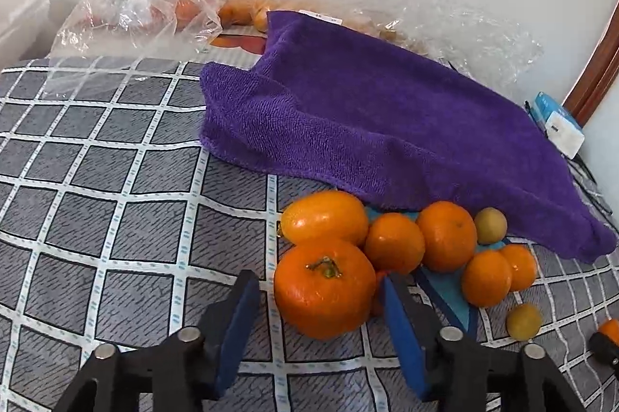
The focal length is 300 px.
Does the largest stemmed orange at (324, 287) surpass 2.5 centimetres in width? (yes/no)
yes

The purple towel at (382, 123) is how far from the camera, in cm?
about 23.2 centimetres

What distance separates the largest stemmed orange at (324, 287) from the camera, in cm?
about 10.2 centimetres

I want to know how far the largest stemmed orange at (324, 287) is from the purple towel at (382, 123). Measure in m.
about 0.168 metres

